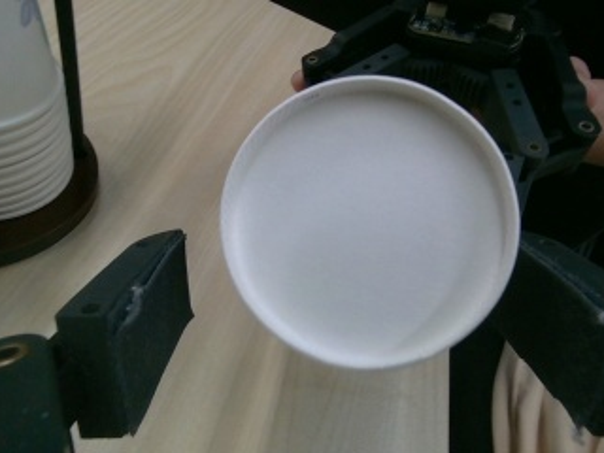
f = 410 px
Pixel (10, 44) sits 13.5 cm from the camera.
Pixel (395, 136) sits 7.4 cm from the camera.
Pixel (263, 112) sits 31.3 cm from the camera.
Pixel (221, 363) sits 18.5 cm from the camera.
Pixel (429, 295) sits 7.3 cm from the camera.
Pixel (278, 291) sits 7.6 cm from the camera.
